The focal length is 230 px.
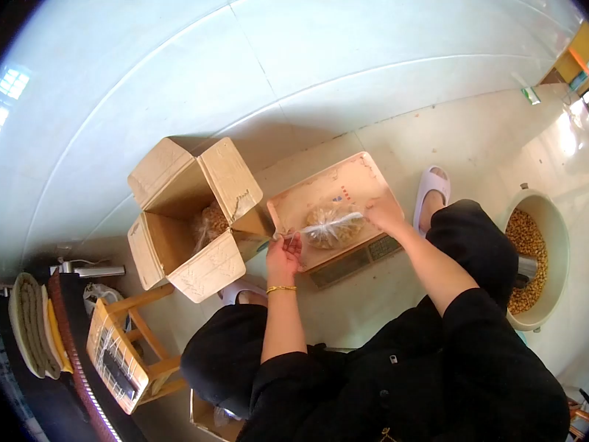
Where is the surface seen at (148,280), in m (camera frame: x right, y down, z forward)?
(-0.373, 0.146, 0.479)

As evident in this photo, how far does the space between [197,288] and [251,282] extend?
0.24 metres

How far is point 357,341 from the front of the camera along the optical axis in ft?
2.21

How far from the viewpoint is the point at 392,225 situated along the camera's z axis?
41.6 centimetres

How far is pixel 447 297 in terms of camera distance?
0.27 meters

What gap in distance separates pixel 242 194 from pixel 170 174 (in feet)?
0.71

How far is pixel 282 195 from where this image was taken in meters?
0.66

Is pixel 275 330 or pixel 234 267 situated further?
pixel 234 267

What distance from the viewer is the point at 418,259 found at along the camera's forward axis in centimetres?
35.6

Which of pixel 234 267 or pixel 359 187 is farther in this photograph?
pixel 359 187

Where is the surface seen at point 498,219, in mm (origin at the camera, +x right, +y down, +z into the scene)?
(452, -7, 354)

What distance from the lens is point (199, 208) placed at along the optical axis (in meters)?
0.66

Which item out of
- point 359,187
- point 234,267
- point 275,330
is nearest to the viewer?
point 275,330

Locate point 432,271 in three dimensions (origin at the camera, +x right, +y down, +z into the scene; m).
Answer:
(0.226, 0.082, 0.319)

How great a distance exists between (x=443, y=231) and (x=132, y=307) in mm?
921

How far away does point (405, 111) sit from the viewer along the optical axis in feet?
2.37

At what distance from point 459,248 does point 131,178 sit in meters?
0.75

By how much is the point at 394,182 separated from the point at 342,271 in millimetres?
340

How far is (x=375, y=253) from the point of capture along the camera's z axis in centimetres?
64.7

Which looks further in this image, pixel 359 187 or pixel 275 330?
pixel 359 187

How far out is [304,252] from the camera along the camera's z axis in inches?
23.23

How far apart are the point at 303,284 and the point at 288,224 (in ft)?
0.60

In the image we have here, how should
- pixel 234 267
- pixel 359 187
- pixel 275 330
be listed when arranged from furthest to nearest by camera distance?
pixel 359 187 → pixel 234 267 → pixel 275 330
